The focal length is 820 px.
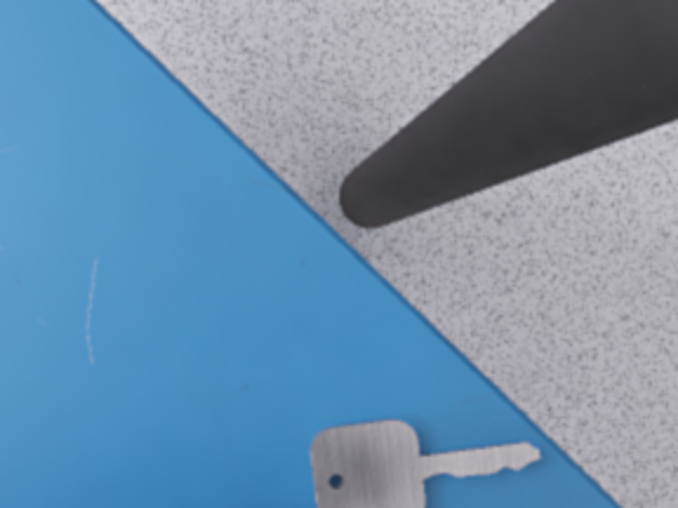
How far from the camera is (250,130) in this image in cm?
113.8

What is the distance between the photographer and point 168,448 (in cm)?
20.7

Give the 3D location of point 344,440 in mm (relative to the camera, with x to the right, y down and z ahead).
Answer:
(1, 48, 210)

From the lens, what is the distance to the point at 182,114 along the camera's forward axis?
0.211 m

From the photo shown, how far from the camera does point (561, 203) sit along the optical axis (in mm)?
1201

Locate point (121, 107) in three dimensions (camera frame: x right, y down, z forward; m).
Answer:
(-0.056, -0.037, 0.209)

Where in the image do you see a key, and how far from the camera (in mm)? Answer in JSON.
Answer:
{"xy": [389, 473], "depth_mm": 212}

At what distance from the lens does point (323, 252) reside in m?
0.215

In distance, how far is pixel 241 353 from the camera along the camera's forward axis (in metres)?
0.211

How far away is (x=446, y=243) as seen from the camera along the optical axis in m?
1.174

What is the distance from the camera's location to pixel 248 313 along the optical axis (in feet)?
0.694
